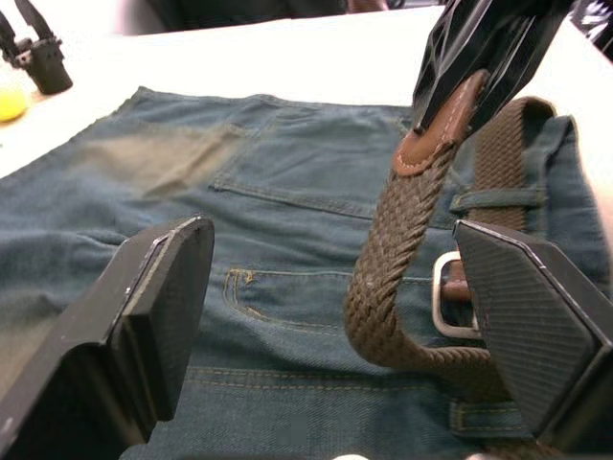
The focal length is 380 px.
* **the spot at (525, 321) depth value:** 73 mm
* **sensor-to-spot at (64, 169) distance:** 403 mm
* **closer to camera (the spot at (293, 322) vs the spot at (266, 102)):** The spot at (293, 322)
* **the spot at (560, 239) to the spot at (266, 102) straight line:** 333 mm
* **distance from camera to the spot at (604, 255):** 203 mm
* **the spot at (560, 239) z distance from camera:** 224 mm
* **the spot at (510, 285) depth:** 79 mm
